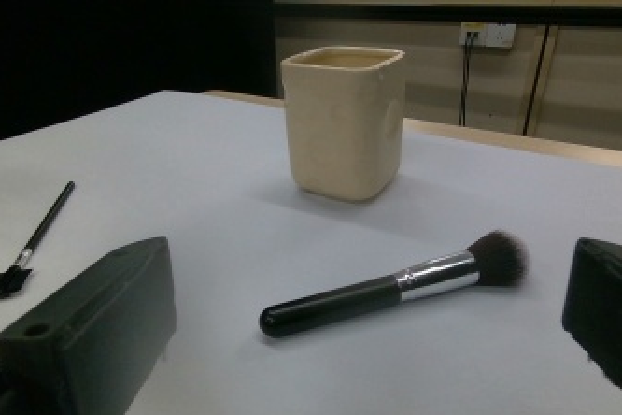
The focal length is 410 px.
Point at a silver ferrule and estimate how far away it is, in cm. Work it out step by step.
Position in the image: (447, 273)
Edges: (401, 286), (475, 265)
Apparent size = sqrt((475 - 401)^2 + (286 - 265)^2) = 77 px
True size: about 4.7 cm
Depth = focal length * true size / apparent size = 410 * 4.7 / 77 = 25.0 cm
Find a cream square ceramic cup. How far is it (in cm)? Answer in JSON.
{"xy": [342, 79], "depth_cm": 28.1}
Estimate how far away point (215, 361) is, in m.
0.209
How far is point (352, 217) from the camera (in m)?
0.319
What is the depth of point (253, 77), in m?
1.406
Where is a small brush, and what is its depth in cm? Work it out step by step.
Position in the image: (490, 266)
Edges: (263, 312), (523, 254)
Apparent size = sqrt((523 - 263)^2 + (312 - 254)^2) = 266 px
True size: about 15.5 cm
Depth = focal length * true size / apparent size = 410 * 15.5 / 266 = 23.9 cm
